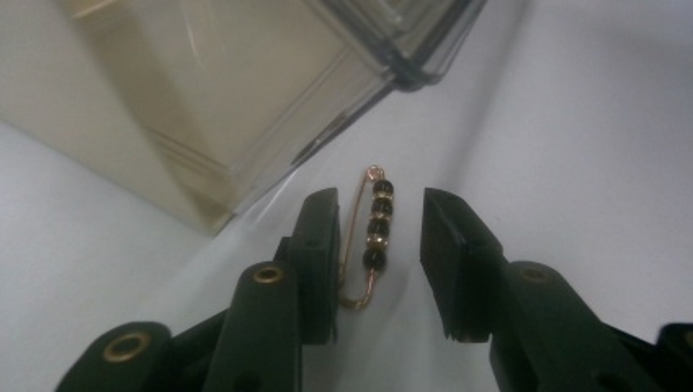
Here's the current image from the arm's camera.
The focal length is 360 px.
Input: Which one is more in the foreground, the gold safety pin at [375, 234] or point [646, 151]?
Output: The gold safety pin at [375, 234] is nearer the lens.
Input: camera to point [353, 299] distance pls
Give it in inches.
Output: The depth is 4.3 in.
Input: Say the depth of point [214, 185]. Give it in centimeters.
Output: It's about 10.7 cm away.
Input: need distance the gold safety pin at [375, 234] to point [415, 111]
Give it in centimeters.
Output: Roughly 7.1 cm.
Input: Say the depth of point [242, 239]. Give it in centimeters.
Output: I'd estimate 11.6 cm.
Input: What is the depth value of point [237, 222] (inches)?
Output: That's 4.7 in.
